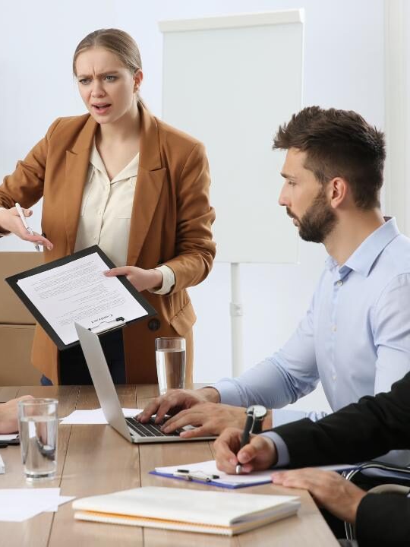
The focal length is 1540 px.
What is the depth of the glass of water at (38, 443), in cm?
261.4
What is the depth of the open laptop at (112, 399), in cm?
287.3
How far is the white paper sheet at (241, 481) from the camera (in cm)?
264.1
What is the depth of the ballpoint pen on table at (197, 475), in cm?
259.2
